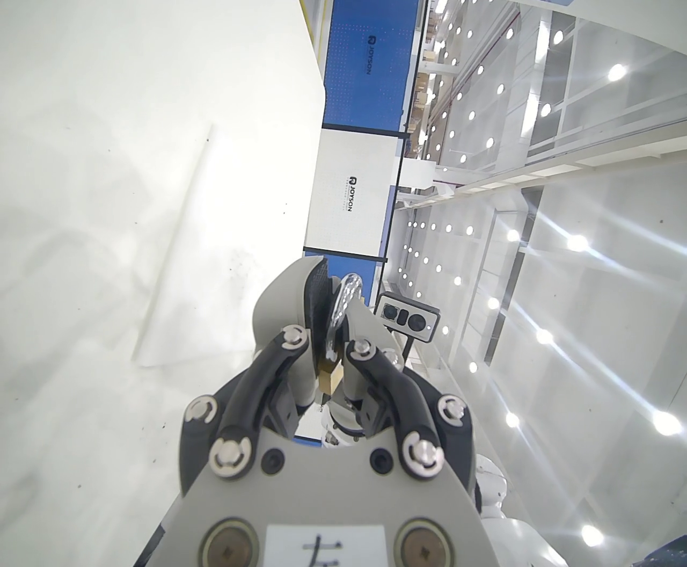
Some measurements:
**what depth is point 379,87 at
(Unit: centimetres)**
Roughly 272.3 cm

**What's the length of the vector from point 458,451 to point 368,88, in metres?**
Roughly 3.491 m

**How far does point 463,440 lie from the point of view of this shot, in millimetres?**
Roughly 68 mm

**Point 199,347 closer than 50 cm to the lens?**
Yes

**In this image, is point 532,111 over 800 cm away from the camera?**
No

